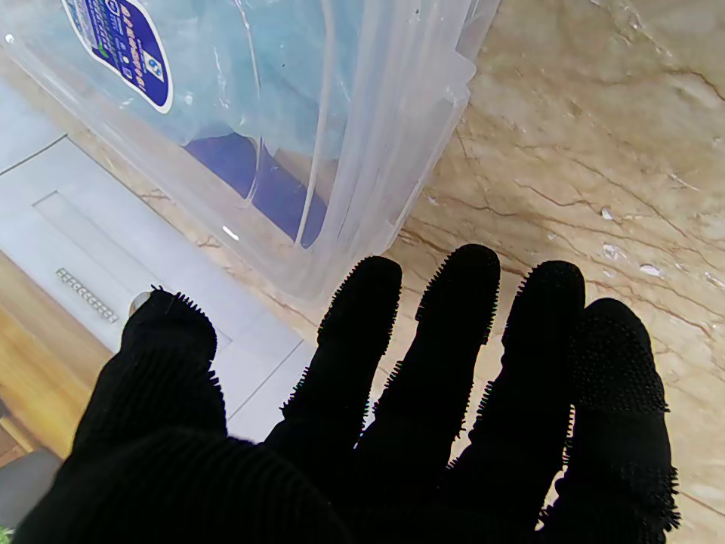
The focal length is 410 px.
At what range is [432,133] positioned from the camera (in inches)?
6.78

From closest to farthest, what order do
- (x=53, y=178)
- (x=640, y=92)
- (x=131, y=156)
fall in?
1. (x=640, y=92)
2. (x=131, y=156)
3. (x=53, y=178)

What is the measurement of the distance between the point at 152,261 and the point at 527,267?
367 mm

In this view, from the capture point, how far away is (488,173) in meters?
0.167

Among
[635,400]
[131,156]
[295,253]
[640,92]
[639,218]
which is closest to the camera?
[635,400]

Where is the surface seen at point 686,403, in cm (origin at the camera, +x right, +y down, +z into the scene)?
(13.9, 5.6, 17.4)

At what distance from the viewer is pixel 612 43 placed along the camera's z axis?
11.9cm

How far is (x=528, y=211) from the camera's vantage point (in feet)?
0.546

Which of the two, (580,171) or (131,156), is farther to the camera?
(131,156)

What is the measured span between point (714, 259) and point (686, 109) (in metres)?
0.052

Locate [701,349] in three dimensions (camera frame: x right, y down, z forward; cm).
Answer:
(13.0, 3.0, 15.5)

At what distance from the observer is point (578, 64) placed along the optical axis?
0.416 ft

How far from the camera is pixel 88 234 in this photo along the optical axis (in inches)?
16.46

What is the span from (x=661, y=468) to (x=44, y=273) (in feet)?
1.573

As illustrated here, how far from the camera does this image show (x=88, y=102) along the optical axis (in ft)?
1.230

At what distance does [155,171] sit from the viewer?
37.4cm

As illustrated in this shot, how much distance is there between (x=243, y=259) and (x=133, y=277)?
4.90 inches

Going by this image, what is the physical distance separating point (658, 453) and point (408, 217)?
0.145 metres

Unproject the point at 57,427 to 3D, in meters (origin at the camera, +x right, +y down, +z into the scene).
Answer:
(-0.240, 0.122, 0.318)

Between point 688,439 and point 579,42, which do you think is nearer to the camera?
point 579,42

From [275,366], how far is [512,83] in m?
0.317

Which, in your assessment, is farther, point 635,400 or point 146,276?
point 146,276

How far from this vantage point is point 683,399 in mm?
173
